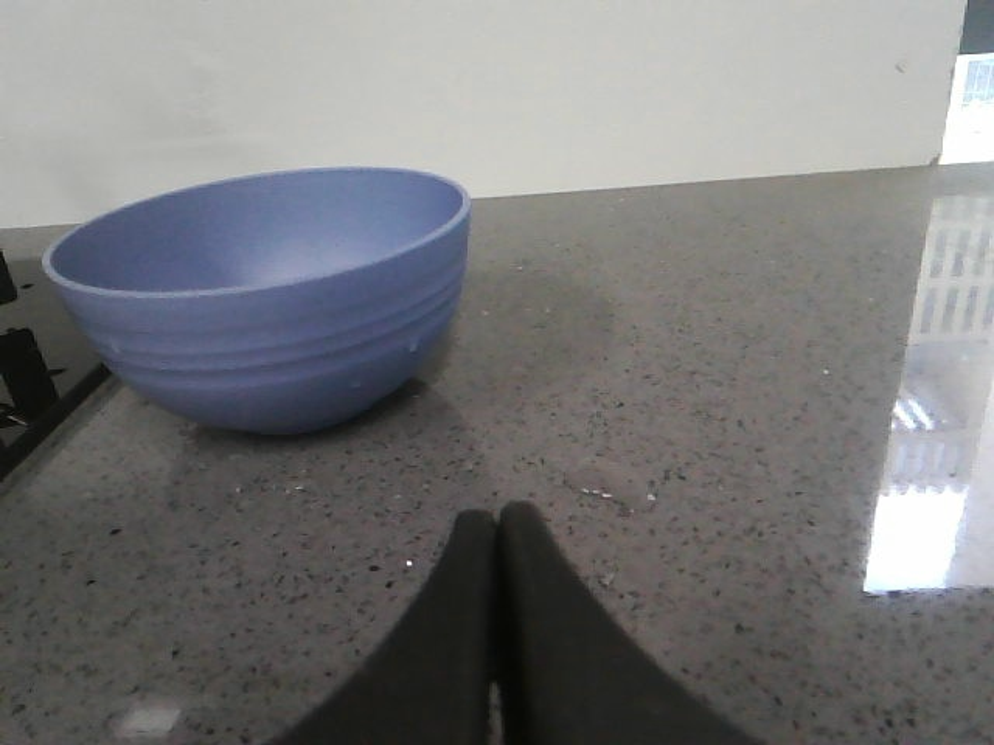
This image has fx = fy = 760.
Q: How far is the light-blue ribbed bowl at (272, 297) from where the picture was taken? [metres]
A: 0.218m or so.
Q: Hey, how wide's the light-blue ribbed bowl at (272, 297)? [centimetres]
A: 12.2cm wide.
